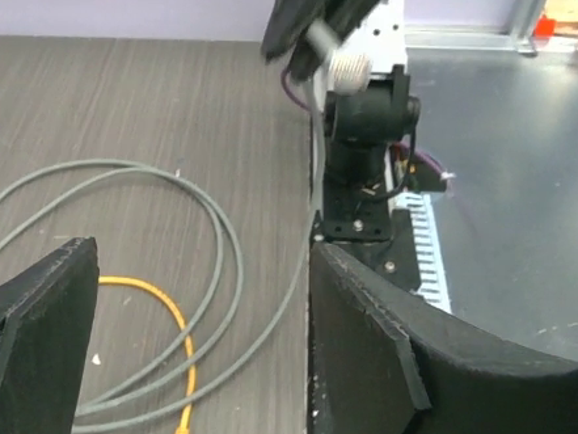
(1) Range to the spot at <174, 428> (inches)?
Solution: It's 18.7 in away.
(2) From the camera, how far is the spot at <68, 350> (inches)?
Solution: Depth: 4.4 in.
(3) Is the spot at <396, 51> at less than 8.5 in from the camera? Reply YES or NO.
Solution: NO
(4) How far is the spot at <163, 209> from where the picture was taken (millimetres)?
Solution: That's 622 mm.
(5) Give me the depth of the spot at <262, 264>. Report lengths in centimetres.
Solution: Somewhere near 58.5 cm.
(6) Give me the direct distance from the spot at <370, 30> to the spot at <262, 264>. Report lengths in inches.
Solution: I get 9.8 in.
